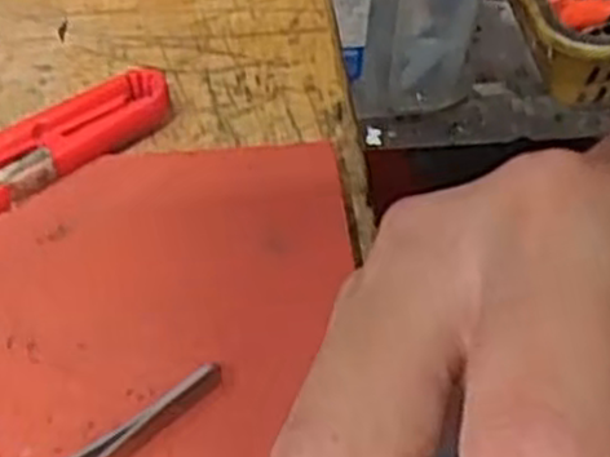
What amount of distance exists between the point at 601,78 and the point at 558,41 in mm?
45

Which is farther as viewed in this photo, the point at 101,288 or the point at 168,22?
the point at 168,22

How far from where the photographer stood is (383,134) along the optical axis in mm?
543

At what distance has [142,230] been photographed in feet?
0.836

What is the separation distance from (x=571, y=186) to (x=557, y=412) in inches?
1.60

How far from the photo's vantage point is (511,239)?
159mm

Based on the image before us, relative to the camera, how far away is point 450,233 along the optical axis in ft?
0.567

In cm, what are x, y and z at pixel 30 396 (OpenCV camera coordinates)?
(-6.3, 3.9, 22.0)

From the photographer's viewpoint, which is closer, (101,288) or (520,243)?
(520,243)

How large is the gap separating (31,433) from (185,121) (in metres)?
0.109

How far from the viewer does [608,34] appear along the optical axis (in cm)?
49.9

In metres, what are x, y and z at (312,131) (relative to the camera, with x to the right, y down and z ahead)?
(0.002, -0.029, 0.287)

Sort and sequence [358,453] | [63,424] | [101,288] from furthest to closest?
[101,288] → [63,424] → [358,453]

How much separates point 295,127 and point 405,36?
0.755 feet

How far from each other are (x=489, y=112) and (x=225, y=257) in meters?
0.345

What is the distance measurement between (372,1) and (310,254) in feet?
0.848

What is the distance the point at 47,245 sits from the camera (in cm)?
24.9

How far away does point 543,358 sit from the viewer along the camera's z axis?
0.143m

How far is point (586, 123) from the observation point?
552 millimetres

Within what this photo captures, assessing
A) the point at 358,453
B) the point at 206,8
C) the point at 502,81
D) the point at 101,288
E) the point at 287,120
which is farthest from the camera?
the point at 502,81

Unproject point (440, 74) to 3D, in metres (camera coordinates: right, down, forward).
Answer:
(0.072, -0.082, 0.520)

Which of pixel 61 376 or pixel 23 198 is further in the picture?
pixel 23 198

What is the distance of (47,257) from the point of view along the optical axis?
0.246 meters
